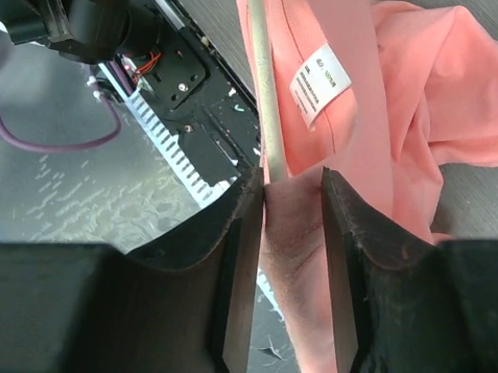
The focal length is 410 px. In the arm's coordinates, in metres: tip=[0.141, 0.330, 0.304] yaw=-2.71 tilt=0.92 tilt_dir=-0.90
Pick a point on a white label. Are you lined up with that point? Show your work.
White label: at (322, 78)
Where the gripper would land if lowered straight down: (291, 177)
Gap right in the picture: about 0.002 m
Gap up in the picture: about 0.040 m
Picture right, in the arm's axes = (cos(yaw), sin(yaw)) = (cos(-2.71), sin(-2.71)) = (-0.908, -0.418)
Picture up, in the arm's axes = (-sin(yaw), cos(yaw)) = (0.418, -0.908)
Move = gap right * picture right + gap up * picture up = 0.002 * (-0.908, -0.418) + 0.040 * (0.418, -0.908) = (0.015, -0.037) m
New position = tip + move = (0.141, 0.330) + (0.015, -0.037) = (0.156, 0.293) m
Distance to move = sqrt(0.015^2 + (-0.037)^2) = 0.040 m
Lined up (within 0.02 m)? 0.040 >= 0.02, so no
